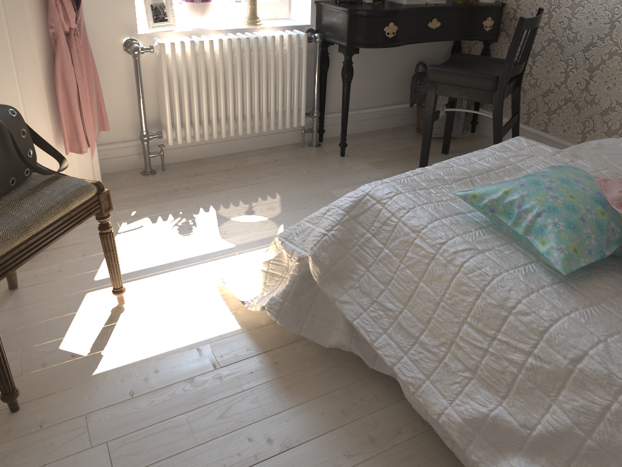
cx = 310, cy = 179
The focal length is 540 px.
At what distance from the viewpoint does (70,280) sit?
193cm

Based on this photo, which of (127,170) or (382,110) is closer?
(127,170)

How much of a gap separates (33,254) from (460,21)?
2.50 metres

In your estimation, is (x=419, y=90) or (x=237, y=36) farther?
(x=419, y=90)

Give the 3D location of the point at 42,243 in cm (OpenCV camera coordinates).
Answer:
(-72, 17, 143)

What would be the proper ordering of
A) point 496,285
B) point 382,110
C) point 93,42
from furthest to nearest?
point 382,110 → point 93,42 → point 496,285

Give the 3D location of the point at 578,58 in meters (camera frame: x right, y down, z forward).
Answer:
(1.42, -0.64, 2.83)

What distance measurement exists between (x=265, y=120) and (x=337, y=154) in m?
0.48

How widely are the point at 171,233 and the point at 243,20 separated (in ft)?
4.26

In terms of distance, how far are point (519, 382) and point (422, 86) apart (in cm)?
239

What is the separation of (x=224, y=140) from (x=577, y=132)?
194 cm

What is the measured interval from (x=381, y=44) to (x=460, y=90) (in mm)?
485

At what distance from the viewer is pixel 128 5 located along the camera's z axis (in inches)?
99.6

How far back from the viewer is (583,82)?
2.83m

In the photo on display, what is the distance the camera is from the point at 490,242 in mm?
1281

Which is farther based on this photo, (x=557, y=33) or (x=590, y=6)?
(x=557, y=33)

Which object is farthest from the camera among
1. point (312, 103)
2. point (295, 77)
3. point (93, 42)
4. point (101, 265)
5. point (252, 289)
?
point (312, 103)

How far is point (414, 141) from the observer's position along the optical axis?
335 centimetres

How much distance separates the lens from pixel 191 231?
227 cm

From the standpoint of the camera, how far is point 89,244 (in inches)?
84.9

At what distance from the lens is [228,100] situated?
2.82 meters

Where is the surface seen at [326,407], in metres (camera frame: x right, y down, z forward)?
(0.04, 0.62, 1.45)

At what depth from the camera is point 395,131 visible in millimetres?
3511
